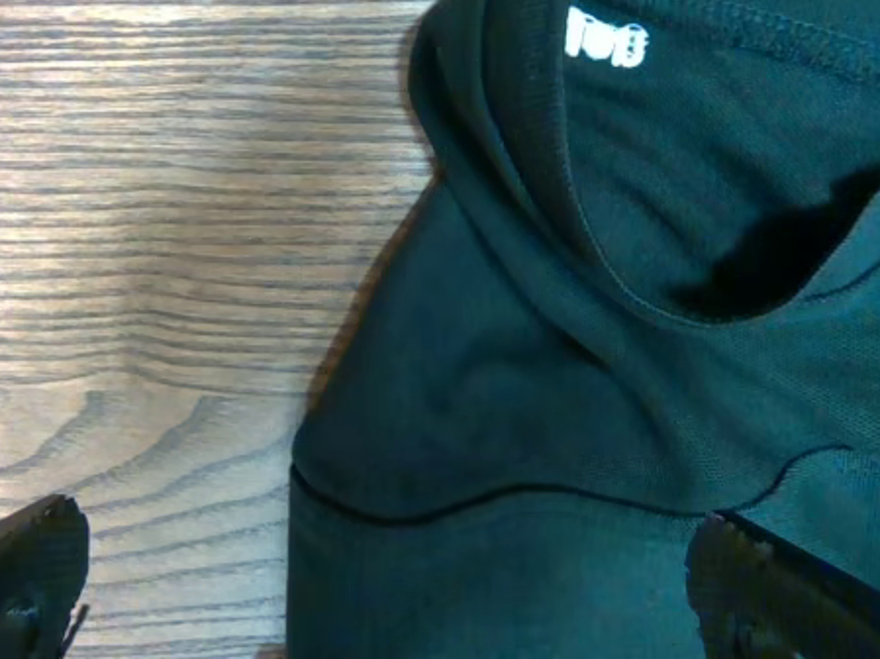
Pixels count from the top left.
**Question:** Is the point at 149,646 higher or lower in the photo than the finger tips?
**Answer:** The point at 149,646 is lower in the photo.

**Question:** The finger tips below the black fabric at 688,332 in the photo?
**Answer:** Yes.

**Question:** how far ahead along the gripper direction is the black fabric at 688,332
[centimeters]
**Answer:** Roughly 5.3 centimeters ahead of the tips.

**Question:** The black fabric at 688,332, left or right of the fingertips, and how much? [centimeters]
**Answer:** Close to 6.6 centimeters right.

